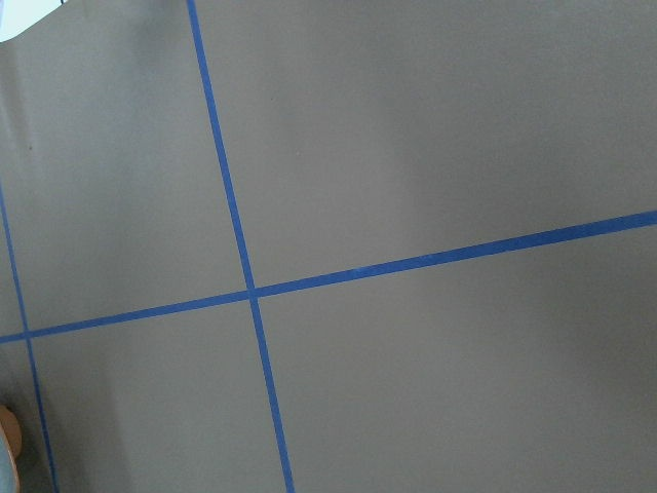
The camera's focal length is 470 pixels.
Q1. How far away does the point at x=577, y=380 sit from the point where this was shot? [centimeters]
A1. 36.7 cm.

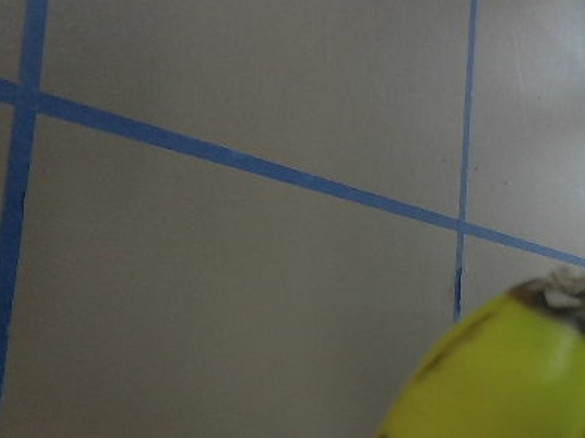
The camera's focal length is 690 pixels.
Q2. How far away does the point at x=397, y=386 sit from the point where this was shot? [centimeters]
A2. 51.7 cm.

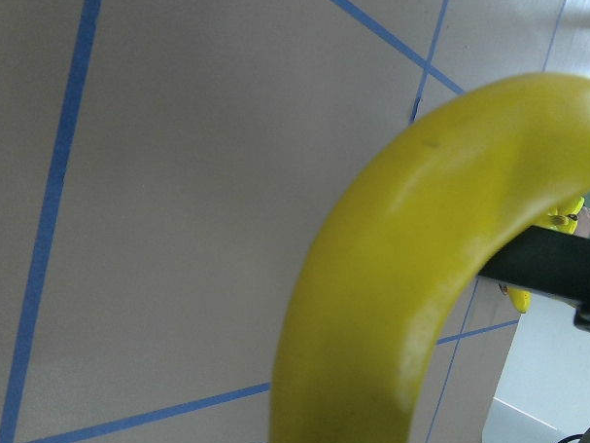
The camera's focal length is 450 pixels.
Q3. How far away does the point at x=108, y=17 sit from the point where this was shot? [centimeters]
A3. 28.0 cm.

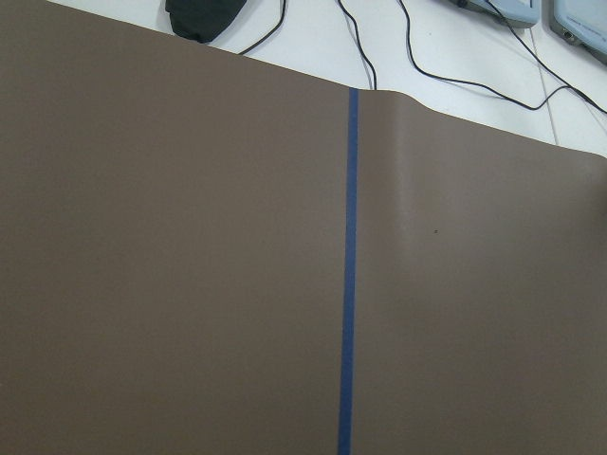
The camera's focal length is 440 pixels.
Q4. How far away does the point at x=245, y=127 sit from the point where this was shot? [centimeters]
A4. 40.7 cm.

